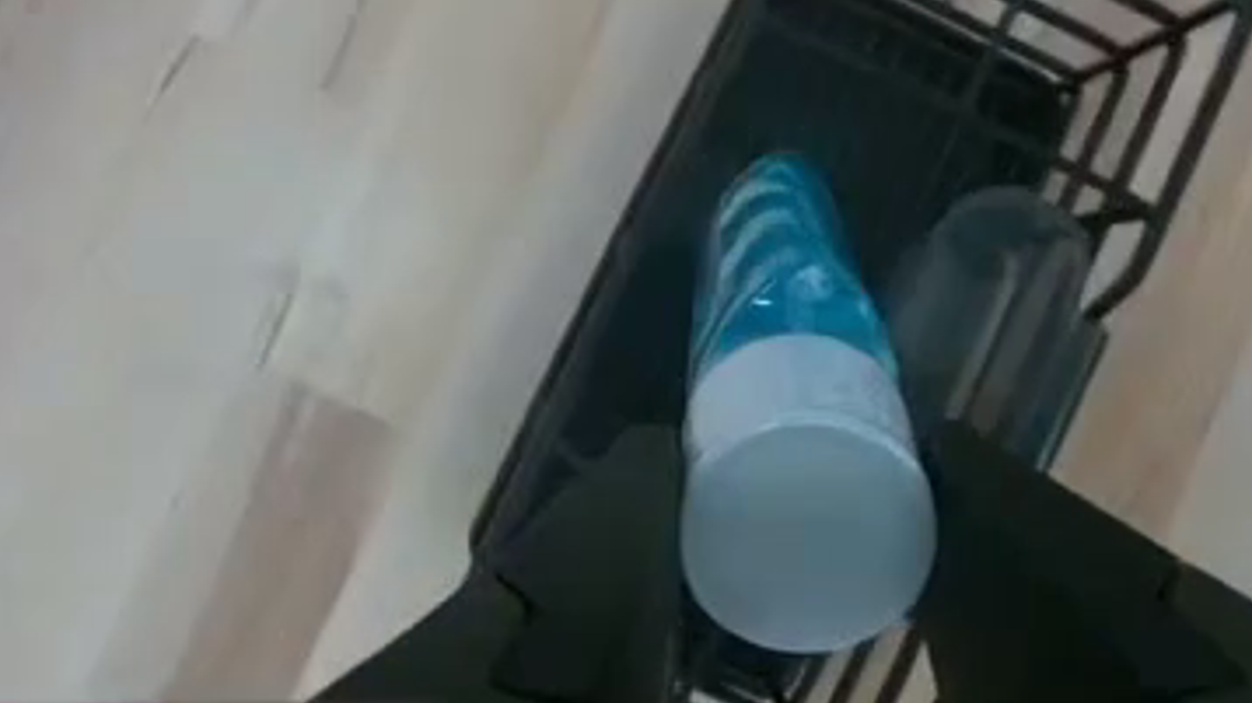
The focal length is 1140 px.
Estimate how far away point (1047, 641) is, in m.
0.072
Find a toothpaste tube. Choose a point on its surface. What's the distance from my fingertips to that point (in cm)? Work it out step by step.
Where the fingertips would meet: pixel (804, 461), depth ≈ 11.0 cm
Toothpaste tube: pixel (795, 410), depth ≈ 9.4 cm
Forward = object depth - fingertip depth = 9.4 - 11.0 = -1.6 cm
Right of the fingertips ≈ -0.2 cm
Down from the fingertips ≈ -0.7 cm
Straight-line distance = √(forward² + right² + down²) = √((-1.6)² + (-0.2)² + (-0.7)²) = 1.8 cm
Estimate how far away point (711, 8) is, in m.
0.273
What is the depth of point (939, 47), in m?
0.275
